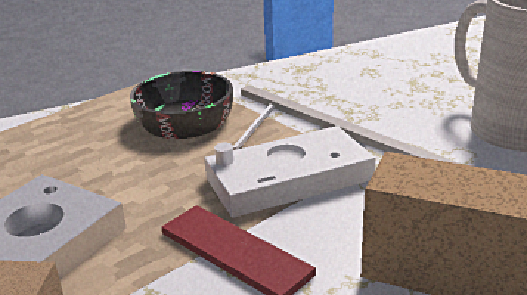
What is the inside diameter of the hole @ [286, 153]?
0.03 m
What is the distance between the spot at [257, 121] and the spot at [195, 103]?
0.08 m
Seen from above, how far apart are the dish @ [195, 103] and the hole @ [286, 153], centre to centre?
0.14 m
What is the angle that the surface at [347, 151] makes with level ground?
0°
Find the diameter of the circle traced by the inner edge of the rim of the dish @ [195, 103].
0.08 m
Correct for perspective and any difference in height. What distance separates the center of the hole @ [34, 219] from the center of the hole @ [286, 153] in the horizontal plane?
0.18 m
